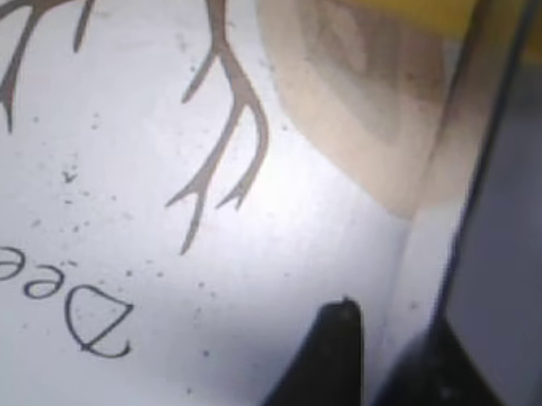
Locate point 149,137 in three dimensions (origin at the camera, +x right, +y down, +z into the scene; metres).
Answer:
(-0.027, -0.015, 0.180)

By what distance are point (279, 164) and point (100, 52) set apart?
0.156ft

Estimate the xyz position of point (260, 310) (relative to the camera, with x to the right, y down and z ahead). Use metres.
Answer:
(-0.002, 0.024, 0.178)

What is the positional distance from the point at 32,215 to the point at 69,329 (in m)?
0.03

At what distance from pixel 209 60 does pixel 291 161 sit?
0.03 m

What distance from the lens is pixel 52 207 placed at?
0.19 metres

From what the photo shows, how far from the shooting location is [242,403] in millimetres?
181

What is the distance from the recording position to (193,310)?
0.18m

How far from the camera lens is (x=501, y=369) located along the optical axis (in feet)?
0.56

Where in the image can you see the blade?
[392,352]

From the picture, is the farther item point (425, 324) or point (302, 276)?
point (302, 276)

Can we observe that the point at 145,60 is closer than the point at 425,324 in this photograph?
No

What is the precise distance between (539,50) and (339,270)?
6.5 centimetres

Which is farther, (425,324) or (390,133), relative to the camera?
(390,133)

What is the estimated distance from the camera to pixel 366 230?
0.563 ft

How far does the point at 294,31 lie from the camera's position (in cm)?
17.1

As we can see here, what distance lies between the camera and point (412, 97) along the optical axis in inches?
6.56

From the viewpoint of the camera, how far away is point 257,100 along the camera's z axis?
0.572ft
